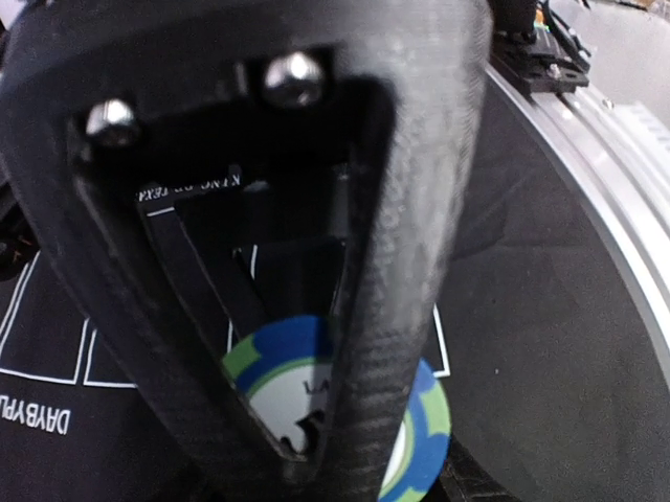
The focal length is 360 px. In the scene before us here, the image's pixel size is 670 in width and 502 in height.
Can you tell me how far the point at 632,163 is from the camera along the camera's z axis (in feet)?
0.522

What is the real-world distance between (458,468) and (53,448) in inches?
6.15

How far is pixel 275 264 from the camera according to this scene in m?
0.145

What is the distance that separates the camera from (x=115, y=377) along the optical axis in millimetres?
122

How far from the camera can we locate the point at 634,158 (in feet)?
0.530

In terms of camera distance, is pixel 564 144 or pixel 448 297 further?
pixel 564 144

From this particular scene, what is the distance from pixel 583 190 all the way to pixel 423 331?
0.171m

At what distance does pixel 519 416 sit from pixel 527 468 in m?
0.018

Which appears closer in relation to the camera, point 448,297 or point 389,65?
point 389,65

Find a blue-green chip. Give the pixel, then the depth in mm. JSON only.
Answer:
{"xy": [420, 430], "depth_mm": 49}

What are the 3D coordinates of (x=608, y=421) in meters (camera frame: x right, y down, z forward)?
(0.095, 0.060, 0.086)

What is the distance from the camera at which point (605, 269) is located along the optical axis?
11.7cm

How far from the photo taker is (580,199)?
151 mm

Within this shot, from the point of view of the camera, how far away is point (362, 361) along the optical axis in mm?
39

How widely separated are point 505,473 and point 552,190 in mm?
125

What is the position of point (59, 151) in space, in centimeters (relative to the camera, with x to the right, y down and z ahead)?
(-3.1, -1.1, 3.2)

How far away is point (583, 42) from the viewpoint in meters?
0.265

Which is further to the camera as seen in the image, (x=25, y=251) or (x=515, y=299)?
(x=25, y=251)
